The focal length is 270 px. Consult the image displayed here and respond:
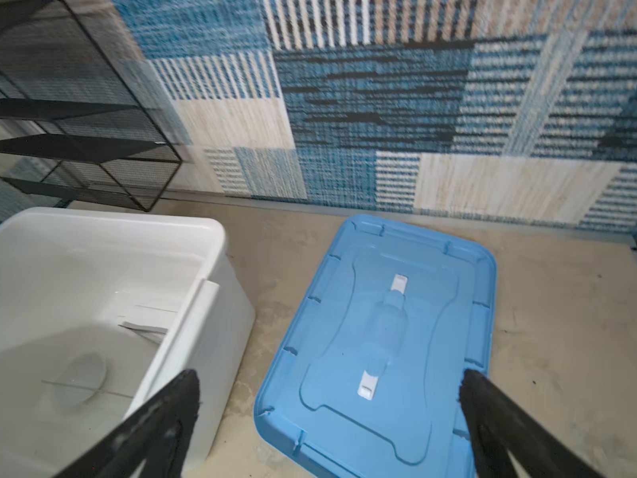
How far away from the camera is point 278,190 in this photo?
0.56 meters

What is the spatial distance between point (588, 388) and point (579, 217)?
24.5cm

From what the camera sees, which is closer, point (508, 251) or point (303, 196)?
point (508, 251)

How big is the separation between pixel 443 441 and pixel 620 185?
15.71 inches

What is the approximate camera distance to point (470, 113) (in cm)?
34.6

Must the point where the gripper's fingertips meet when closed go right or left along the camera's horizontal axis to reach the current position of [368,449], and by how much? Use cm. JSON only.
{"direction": "right", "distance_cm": 5.3}

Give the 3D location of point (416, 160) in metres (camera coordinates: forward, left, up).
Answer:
(0.420, -0.156, 0.117)

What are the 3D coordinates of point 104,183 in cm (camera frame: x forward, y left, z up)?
(65.0, 49.9, 12.3)

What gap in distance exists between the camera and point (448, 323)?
13.90 inches

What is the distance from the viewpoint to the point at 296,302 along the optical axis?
41.6 cm

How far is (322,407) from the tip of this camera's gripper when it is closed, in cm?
27.1

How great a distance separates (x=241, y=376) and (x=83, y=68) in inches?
21.39

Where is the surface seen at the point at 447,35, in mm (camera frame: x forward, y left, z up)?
(293, -145, 214)

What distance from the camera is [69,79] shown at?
495 mm

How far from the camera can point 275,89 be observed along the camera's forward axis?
402 millimetres

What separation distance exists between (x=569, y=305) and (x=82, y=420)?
66.3 cm

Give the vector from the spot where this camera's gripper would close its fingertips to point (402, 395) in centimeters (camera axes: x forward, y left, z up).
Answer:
(22.3, -9.7, -12.5)

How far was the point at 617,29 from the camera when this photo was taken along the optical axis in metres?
0.25

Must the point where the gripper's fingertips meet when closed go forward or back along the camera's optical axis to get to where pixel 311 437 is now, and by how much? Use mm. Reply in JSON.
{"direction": "forward", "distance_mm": 217}

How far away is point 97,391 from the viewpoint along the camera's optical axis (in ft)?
1.26

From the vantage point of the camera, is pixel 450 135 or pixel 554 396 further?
pixel 450 135

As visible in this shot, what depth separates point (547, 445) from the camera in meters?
0.06

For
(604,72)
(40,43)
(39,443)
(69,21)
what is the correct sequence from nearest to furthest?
1. (604,72)
2. (39,443)
3. (69,21)
4. (40,43)

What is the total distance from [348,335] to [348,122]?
0.961ft

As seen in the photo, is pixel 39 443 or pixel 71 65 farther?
pixel 71 65

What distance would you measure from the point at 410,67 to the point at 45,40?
1.887 ft

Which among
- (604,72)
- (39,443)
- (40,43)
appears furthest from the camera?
(40,43)
